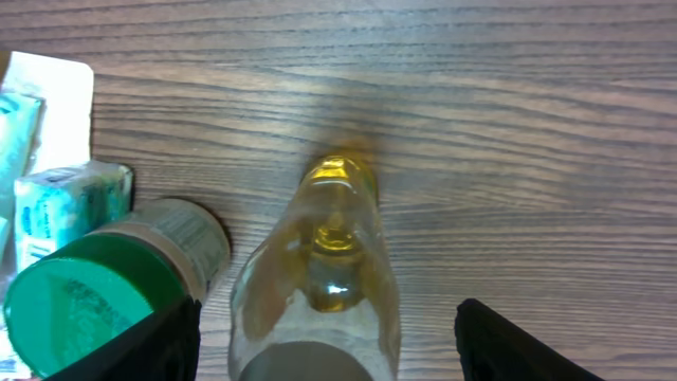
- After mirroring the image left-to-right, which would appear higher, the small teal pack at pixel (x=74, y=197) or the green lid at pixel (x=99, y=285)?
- The small teal pack.
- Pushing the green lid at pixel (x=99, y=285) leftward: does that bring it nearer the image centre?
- No.
